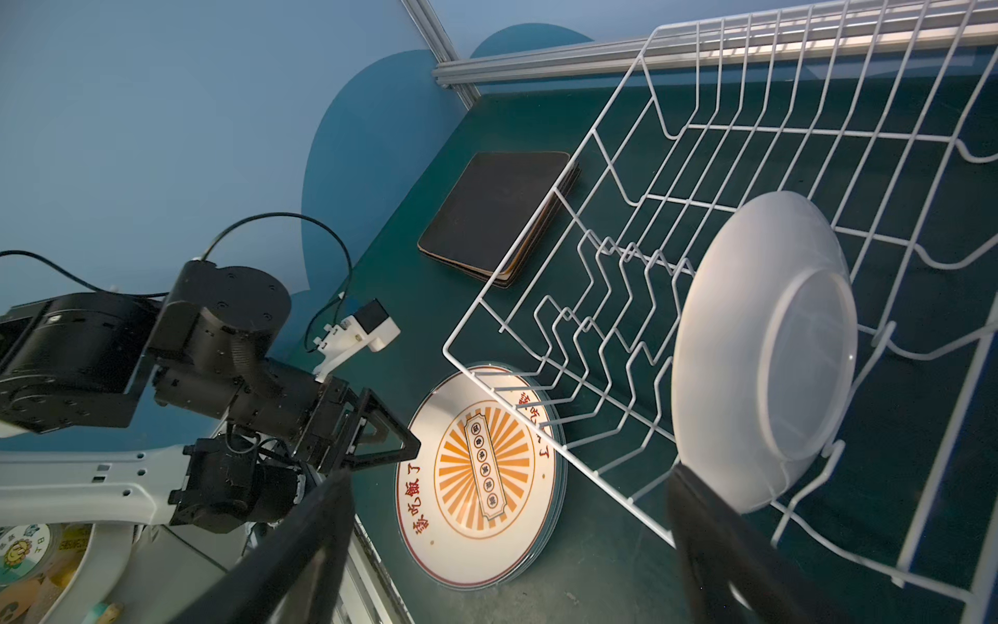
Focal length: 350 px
What's the planar correction from the current tool axis to the round sunburst plate at (x=480, y=490)? Answer in centimetres. Count right and up as positive.

-2.0, -26.2

How far is the white plate at (x=764, y=358) displaced sideways from the gripper fingers? Answer in centimetres. Positive means right.

+13.9

How far forward must the end effector still travel before its fingertips draw level with the white plate at (x=764, y=358)? Answer in centimetres.

8.4

Along the gripper's axis, how far is the round sunburst plate at (x=480, y=490) ahead of the jaws? Answer in centimetres.

17.9

